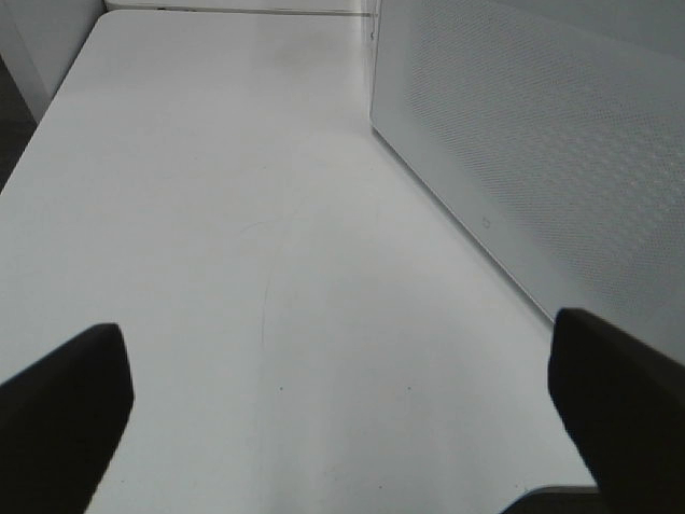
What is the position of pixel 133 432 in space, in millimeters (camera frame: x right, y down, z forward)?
(-136, 113, 353)

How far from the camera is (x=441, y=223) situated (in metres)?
0.467

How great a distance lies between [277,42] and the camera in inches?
25.03

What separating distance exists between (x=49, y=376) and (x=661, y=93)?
0.285 meters

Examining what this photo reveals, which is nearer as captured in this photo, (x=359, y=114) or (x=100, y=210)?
(x=100, y=210)

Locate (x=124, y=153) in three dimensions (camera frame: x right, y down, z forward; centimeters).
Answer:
(-21.1, -10.0, 51.4)

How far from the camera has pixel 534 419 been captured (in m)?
0.363

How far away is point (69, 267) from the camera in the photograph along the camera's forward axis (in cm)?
43.1

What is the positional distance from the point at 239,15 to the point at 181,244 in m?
0.374

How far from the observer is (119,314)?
0.406 m

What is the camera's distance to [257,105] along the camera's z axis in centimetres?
56.3

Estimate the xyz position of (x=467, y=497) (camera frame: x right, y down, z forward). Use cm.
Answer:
(7.6, 14.6, 33.3)

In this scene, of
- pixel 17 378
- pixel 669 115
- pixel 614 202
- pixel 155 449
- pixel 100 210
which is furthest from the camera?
pixel 100 210

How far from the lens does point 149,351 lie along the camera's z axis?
388 millimetres

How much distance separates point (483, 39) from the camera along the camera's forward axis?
0.355 metres

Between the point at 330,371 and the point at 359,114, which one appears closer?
the point at 330,371

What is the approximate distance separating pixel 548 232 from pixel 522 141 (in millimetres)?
65

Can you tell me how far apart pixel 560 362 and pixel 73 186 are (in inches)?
18.82

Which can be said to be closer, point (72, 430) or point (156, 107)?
point (72, 430)

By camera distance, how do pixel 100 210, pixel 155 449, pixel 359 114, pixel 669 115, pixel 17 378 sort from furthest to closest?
1. pixel 359 114
2. pixel 100 210
3. pixel 155 449
4. pixel 669 115
5. pixel 17 378

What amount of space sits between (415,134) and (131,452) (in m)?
0.331

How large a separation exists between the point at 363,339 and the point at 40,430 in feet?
1.034

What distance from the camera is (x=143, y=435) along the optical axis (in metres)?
0.352
